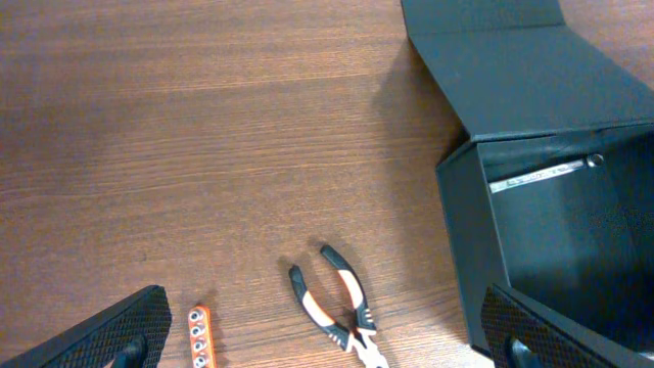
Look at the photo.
**Work out how far the surface at (27, 162) is from the camera's viewpoint. (Unit: m) Leave out the unit.**
0.334

**Let me know the depth of the surface at (629, 35). (Unit: m) Leave out the unit.**
0.412

**What's the camera's distance to the surface at (441, 341), in m? Leave out the unit.**
0.315

**What is the distance between the camera and the surface at (584, 272), in m? Leave out the unit.**
0.337

